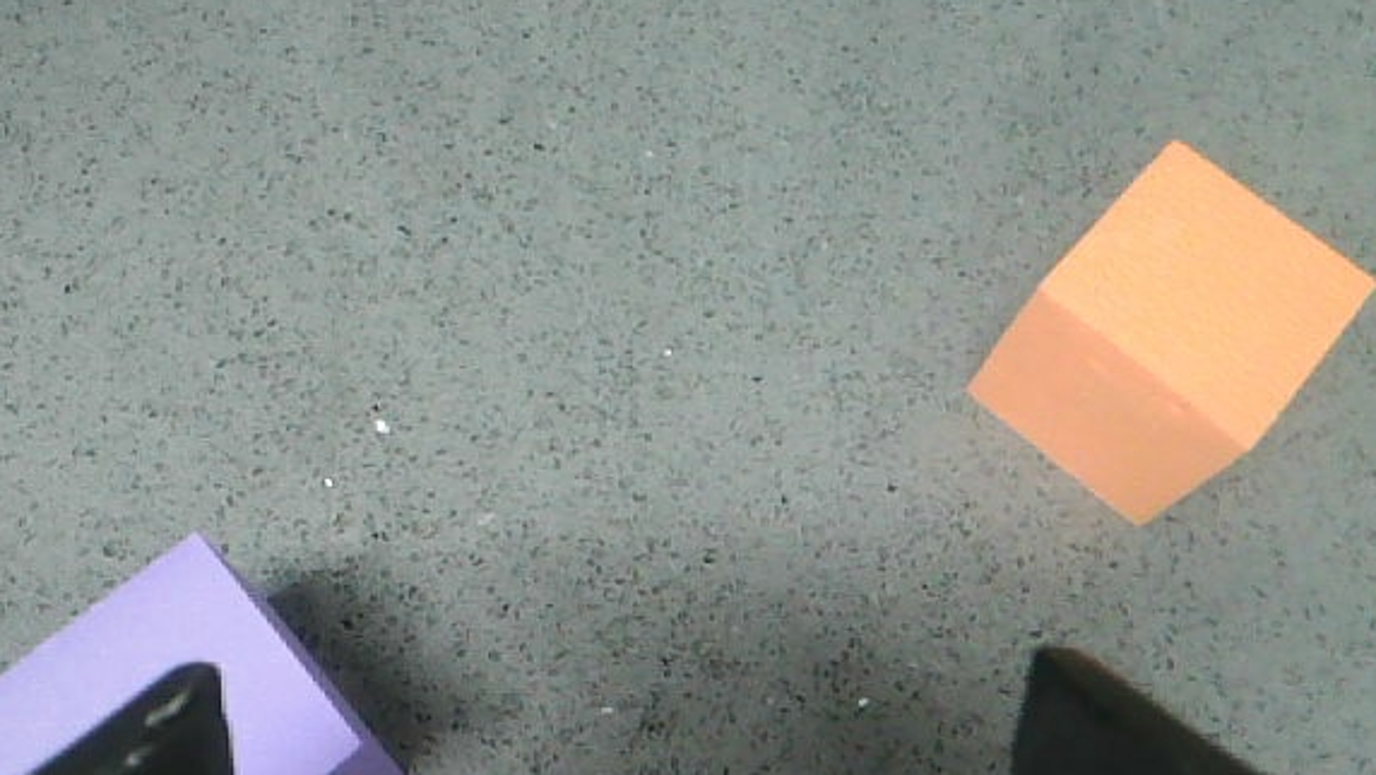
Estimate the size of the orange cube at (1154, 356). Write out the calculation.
Physical size: about 8.4 cm
Edge pixels: (1066, 471), (1272, 204)
Size in the image = sqrt((1272 - 1066)^2 + (471 - 204)^2) = 337 px
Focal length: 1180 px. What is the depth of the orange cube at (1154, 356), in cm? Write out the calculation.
Depth = focal length * physical size / size in the image = 1180 * 8.4 / 337 = 29.4 cm
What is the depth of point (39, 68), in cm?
37.1
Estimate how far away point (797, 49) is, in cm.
38.5
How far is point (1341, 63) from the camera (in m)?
0.39
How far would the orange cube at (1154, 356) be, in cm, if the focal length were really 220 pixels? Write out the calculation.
Depth = focal length * physical size / size in the image = 220 * 8.4 / 337 = 5.5 cm
